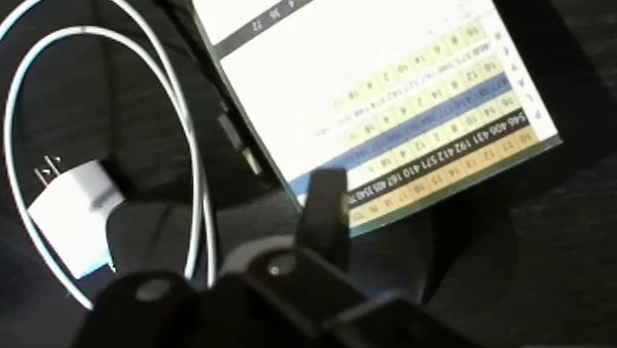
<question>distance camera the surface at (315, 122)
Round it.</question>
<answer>Somewhere near 25 centimetres.</answer>
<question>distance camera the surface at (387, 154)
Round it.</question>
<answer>Somewhere near 24 centimetres.</answer>
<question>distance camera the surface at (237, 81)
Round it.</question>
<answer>Somewhere near 27 centimetres.</answer>
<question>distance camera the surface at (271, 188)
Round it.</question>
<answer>Somewhere near 30 centimetres.</answer>
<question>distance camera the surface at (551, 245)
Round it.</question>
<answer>Somewhere near 28 centimetres.</answer>
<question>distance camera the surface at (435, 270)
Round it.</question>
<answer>Somewhere near 28 centimetres.</answer>
